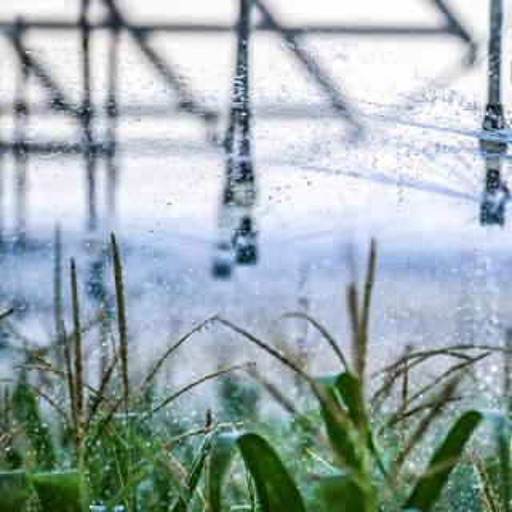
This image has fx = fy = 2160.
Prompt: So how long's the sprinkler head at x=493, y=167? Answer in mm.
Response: That's around 218 millimeters.

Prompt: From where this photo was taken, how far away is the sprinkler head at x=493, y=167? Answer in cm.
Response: The sprinkler head at x=493, y=167 sits about 391.1 centimeters away.

